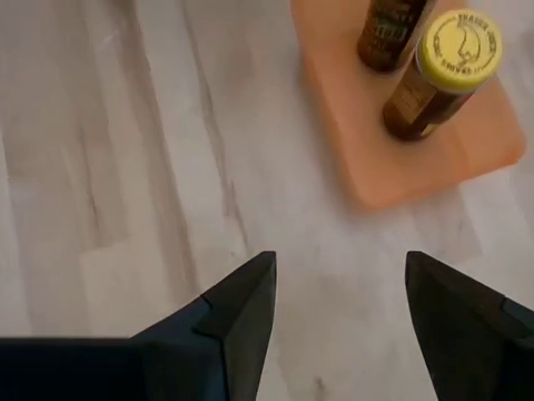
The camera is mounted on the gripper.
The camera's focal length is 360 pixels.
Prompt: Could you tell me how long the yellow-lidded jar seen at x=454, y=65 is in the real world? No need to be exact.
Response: ~112 mm

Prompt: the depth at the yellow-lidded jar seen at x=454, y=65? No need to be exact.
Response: ~214 mm

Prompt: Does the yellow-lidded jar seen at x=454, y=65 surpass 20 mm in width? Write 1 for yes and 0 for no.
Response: 1

